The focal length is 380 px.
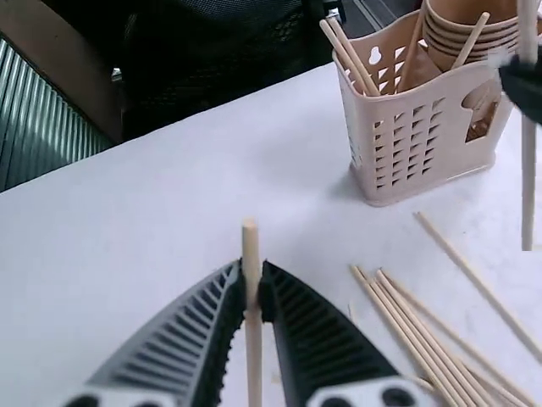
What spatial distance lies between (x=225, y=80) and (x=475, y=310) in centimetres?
61.7

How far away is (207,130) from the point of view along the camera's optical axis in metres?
0.507

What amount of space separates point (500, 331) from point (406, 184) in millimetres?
144

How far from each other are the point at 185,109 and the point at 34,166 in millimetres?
351

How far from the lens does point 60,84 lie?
93.9 cm

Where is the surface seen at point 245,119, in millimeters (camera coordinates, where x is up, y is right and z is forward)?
(102, -24, 499)

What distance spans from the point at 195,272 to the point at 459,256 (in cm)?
25.6

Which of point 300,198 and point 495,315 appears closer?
point 495,315

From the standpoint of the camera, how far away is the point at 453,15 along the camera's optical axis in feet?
0.954

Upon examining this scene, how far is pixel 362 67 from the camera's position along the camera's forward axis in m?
0.307

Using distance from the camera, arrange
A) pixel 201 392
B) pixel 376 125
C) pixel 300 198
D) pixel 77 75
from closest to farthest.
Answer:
pixel 201 392 < pixel 376 125 < pixel 300 198 < pixel 77 75

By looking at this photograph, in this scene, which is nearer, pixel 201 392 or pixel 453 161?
pixel 201 392

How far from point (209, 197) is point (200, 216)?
2.6 cm

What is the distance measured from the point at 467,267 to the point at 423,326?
0.067 meters

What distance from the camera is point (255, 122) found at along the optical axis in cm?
49.2

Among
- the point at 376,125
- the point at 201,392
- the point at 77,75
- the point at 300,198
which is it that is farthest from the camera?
the point at 77,75

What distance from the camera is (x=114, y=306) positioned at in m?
0.413

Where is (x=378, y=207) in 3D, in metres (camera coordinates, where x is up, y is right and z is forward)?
(-0.008, 0.114, 0.381)

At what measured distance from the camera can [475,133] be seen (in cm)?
33.6

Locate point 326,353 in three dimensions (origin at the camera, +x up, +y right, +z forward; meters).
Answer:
(-0.037, 0.015, 0.093)

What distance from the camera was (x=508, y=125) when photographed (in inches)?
15.22

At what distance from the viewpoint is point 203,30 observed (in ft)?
2.232

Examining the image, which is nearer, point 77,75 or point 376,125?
point 376,125
